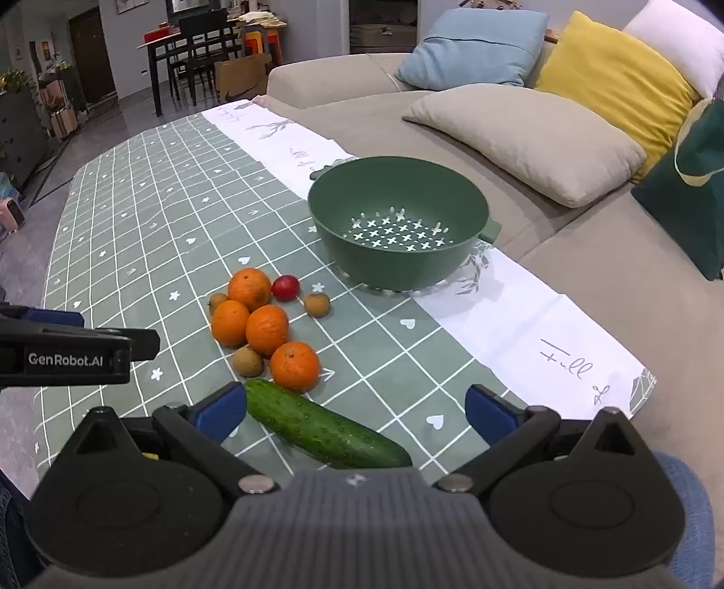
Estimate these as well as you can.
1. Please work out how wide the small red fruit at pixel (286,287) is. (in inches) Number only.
1.2
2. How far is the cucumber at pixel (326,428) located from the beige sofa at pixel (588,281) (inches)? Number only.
14.7
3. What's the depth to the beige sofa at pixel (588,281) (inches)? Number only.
14.6
